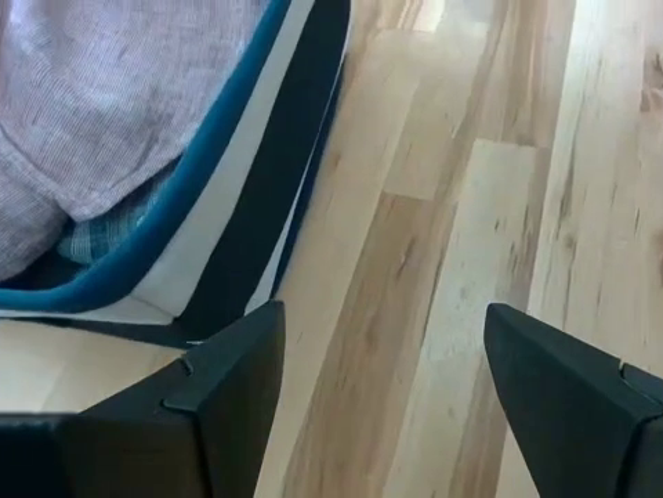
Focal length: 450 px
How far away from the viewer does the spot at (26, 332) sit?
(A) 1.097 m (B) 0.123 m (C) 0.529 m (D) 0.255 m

(D) 0.255 m

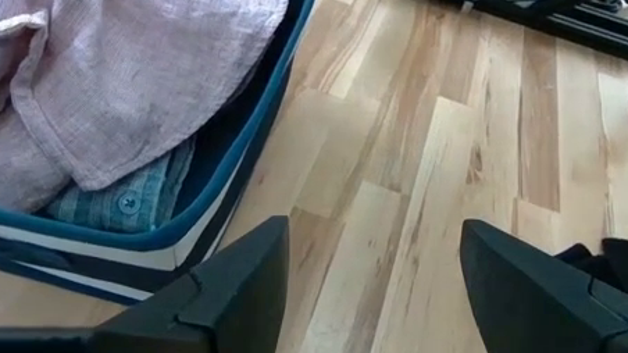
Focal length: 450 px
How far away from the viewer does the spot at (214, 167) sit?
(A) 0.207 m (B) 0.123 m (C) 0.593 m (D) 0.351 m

(D) 0.351 m

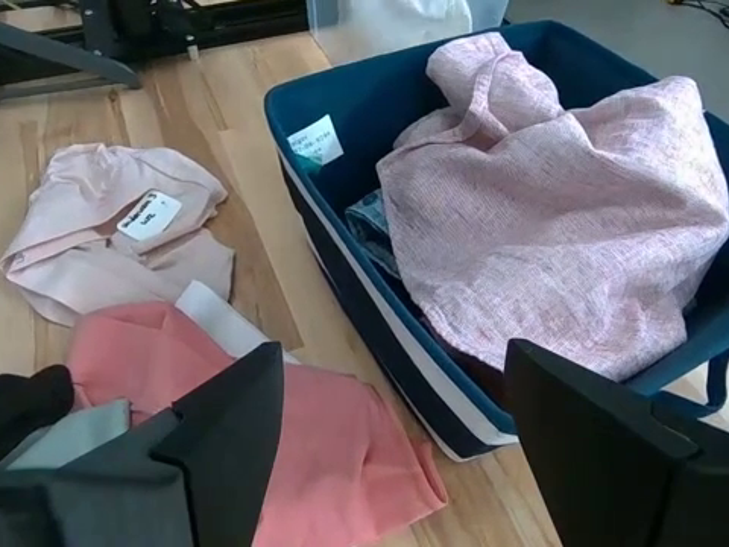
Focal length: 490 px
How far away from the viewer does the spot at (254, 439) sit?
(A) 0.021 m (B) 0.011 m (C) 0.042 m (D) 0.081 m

(D) 0.081 m

